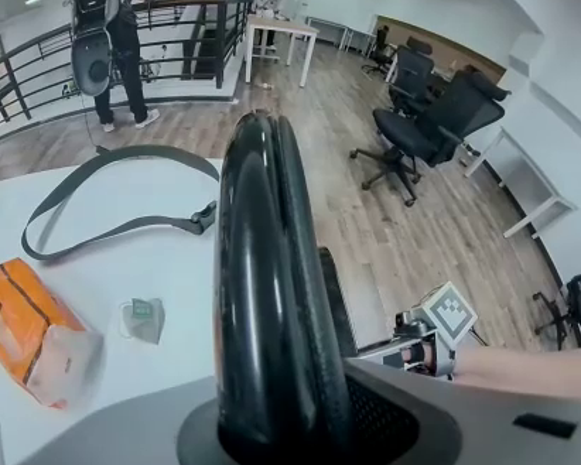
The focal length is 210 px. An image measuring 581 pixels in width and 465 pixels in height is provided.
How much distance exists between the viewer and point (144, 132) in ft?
5.304

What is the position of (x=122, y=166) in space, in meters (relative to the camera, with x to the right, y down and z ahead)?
(-0.284, -0.118, 0.311)

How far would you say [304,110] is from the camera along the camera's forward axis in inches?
85.14

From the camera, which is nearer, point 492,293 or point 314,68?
point 492,293

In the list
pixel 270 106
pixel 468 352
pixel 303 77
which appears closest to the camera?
pixel 468 352

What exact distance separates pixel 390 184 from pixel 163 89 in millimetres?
2508

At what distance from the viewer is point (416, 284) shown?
115.3 centimetres

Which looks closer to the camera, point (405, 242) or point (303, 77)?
point (405, 242)

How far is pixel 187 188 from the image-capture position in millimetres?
296

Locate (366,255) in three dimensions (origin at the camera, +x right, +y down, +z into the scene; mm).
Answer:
(460, 132, 1222)

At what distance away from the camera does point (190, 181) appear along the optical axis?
0.304 m

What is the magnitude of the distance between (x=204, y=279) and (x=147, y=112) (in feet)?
7.717

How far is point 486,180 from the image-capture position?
2.268 metres

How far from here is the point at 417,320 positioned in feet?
0.730

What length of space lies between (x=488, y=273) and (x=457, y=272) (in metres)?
0.417

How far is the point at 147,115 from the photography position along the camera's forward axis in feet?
5.692

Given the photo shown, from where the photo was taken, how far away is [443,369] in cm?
17.5

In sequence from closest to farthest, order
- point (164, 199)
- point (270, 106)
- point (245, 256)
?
1. point (245, 256)
2. point (164, 199)
3. point (270, 106)

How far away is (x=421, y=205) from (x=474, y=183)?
1340 millimetres

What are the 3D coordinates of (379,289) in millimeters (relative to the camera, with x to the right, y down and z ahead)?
(502, 315, 1101)

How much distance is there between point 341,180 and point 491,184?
250.9 centimetres

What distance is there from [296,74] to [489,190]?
3215mm
